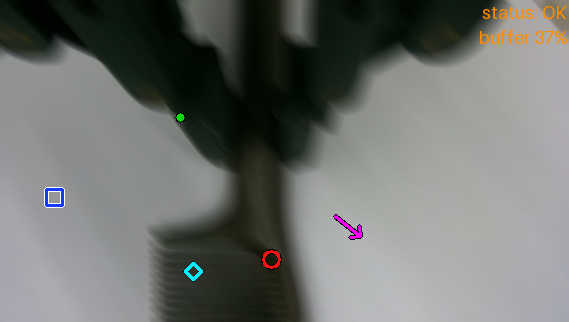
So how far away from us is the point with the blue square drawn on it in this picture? The depth is 0.104 metres.
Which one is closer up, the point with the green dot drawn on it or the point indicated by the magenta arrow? That's the point with the green dot drawn on it.
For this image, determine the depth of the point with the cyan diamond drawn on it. The depth is 0.082 metres.
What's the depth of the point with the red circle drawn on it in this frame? Depth: 0.080 metres.
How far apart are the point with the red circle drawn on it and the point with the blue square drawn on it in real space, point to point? Around 0.084 metres.
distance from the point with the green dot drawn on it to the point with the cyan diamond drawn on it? 0.043 metres or so.
